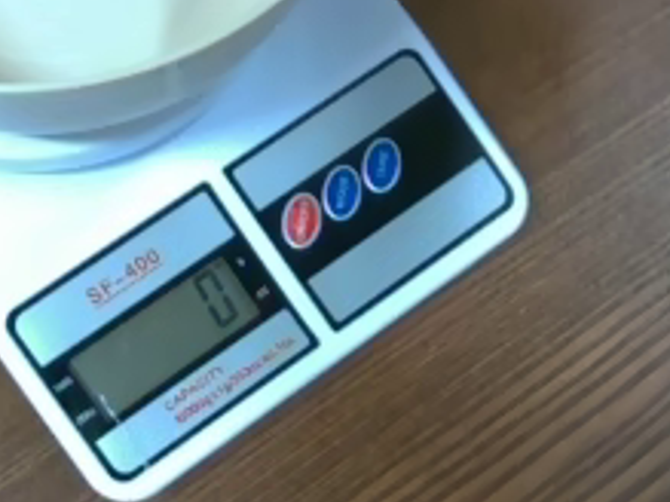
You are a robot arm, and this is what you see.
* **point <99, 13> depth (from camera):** 10.7 inches.
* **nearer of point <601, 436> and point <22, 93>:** Point <22, 93>.
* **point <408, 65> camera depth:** 11.6 inches.
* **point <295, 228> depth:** 11.1 inches.
